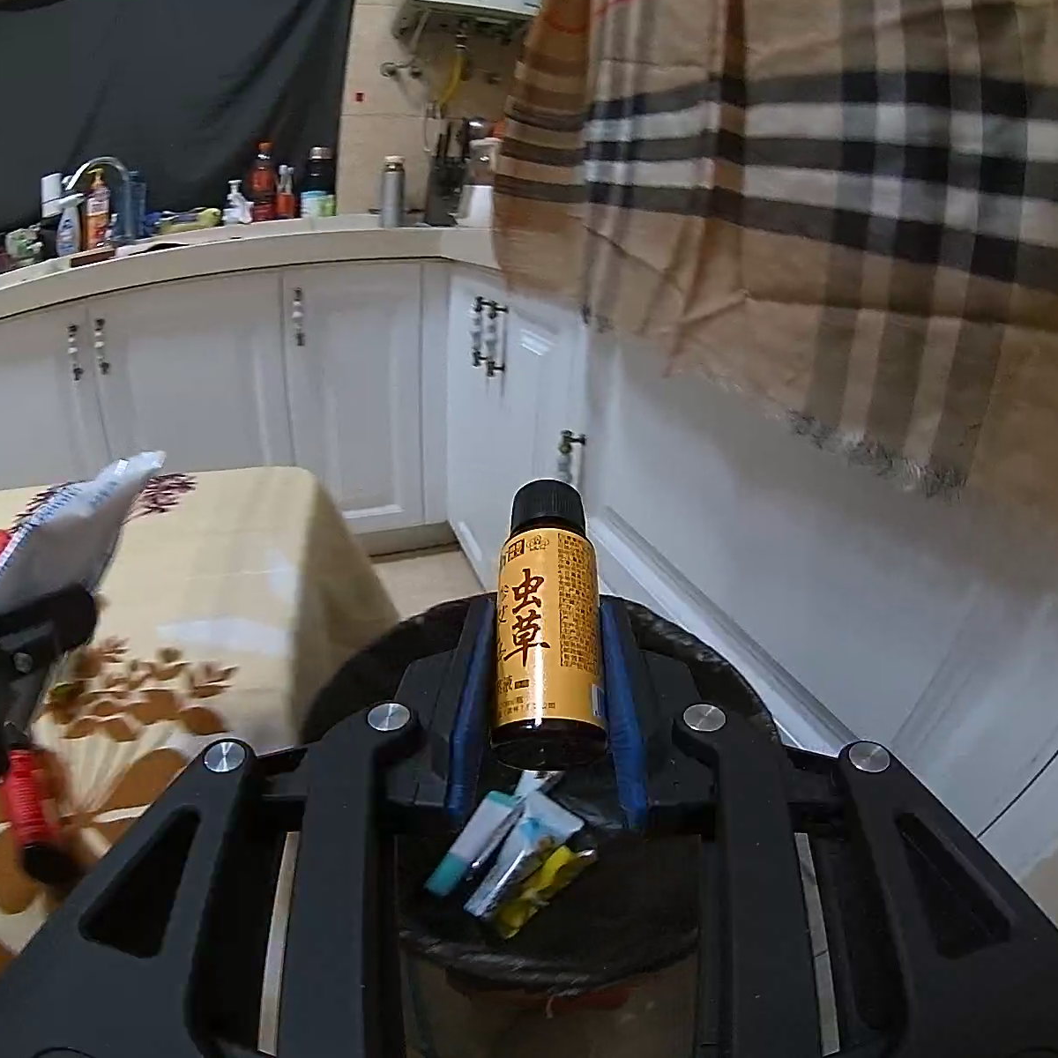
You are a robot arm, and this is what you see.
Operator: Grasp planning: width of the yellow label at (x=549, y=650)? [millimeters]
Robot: 20
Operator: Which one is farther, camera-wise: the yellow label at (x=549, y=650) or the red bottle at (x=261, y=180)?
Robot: red bottle
